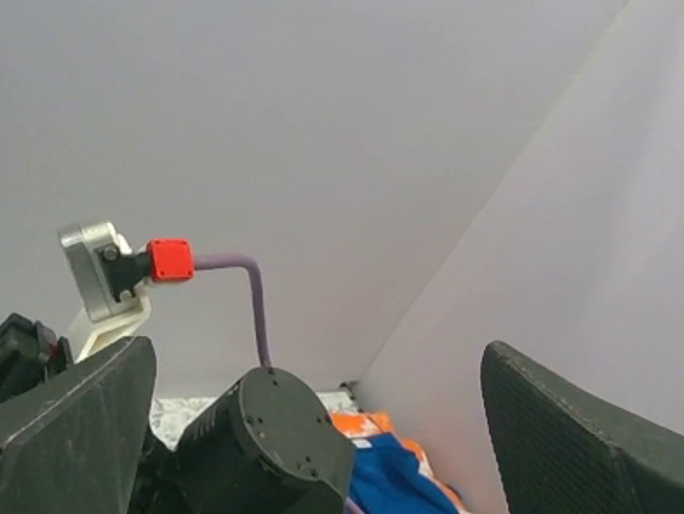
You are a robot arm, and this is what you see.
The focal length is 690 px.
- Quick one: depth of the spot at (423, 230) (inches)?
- It's 40.6 inches away.
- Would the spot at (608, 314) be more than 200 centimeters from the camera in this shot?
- nope
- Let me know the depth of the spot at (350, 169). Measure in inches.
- Maybe 34.8 inches.
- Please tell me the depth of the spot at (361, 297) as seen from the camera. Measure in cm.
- Approximately 106.8 centimeters.
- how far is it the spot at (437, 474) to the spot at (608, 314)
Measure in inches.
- Approximately 15.0 inches.
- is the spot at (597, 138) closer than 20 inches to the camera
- nope
